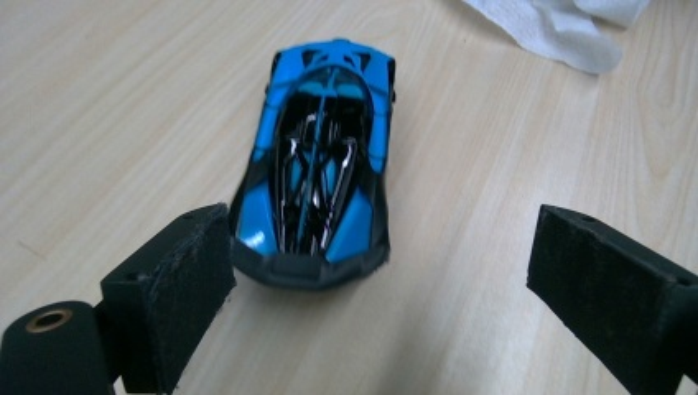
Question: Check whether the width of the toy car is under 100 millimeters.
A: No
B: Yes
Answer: B

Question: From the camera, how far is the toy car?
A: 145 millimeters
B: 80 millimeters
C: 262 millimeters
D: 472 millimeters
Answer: A

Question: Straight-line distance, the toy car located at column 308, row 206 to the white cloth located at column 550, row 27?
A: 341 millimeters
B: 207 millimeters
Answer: B

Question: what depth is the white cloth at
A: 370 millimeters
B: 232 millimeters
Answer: B

